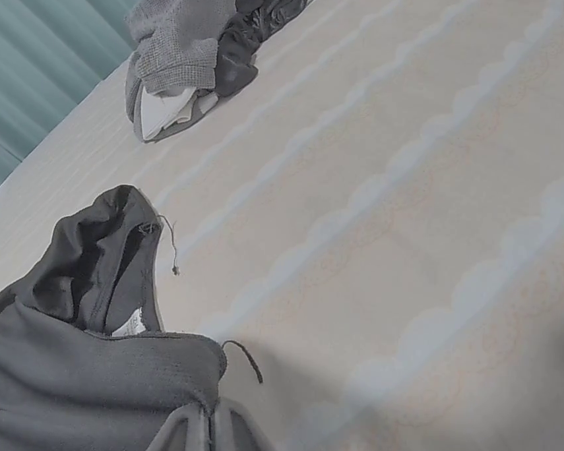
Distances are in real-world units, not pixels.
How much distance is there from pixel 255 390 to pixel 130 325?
110 mm

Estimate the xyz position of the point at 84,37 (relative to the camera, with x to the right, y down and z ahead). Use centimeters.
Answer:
(-82.1, -83.8, 120.3)

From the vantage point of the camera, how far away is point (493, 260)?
13.3cm

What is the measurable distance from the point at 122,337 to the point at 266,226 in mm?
119

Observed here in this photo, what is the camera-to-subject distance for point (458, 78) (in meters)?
0.20

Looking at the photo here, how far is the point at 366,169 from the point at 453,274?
0.269 feet

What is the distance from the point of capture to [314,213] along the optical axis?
19.8cm

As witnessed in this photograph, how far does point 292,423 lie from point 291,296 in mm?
61

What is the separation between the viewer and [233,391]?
15.4 cm

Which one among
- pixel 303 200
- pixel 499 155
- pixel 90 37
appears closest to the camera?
pixel 499 155

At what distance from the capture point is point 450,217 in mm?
155

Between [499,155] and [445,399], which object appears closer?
[445,399]

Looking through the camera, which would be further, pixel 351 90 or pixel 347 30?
pixel 347 30

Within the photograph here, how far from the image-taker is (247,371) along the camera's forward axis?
0.16m

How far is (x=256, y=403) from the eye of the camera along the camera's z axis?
5.70 inches

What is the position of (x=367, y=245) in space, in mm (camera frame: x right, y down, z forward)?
(42, 10, 169)

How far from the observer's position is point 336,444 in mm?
119

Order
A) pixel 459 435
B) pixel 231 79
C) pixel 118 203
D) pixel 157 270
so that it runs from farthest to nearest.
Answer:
pixel 231 79, pixel 118 203, pixel 157 270, pixel 459 435

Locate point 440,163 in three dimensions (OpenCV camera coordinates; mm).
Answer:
(83, -31, 175)

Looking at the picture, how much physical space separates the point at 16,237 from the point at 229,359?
55.4 cm

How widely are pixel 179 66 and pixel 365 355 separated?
0.30 m

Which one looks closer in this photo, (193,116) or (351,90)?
(351,90)

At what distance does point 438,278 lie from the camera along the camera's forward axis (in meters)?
0.14
